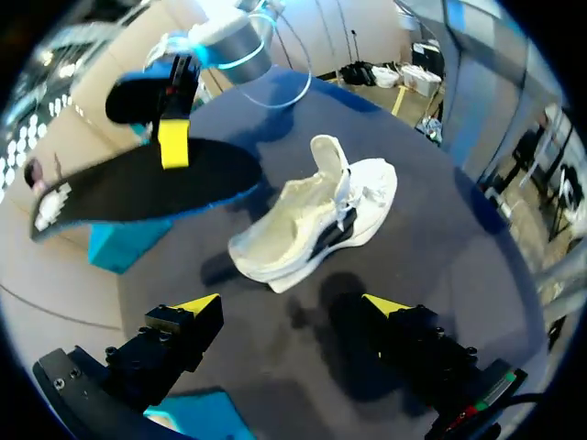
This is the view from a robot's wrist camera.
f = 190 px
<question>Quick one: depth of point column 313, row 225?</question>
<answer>0.229 metres</answer>
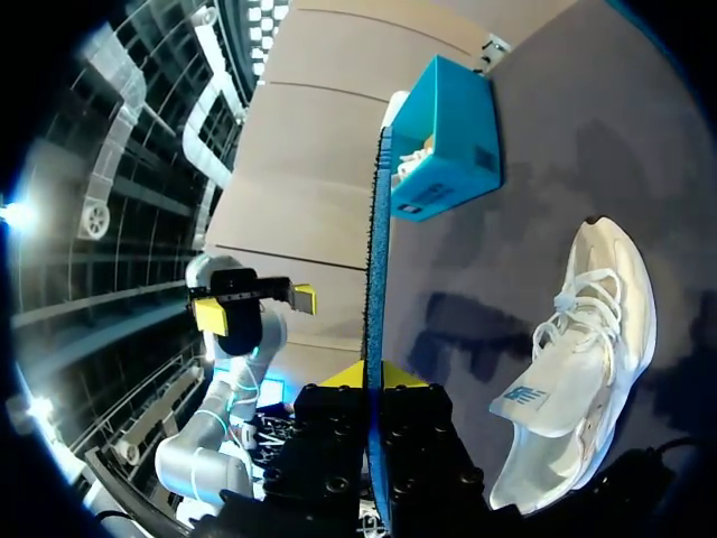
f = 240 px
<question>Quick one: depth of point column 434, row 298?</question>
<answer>0.538 metres</answer>
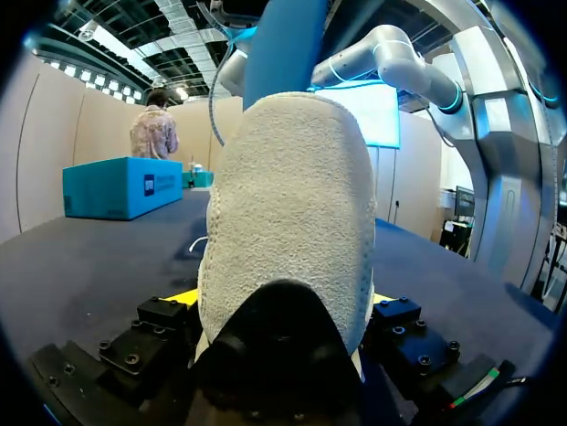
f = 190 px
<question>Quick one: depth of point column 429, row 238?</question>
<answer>2.262 metres</answer>
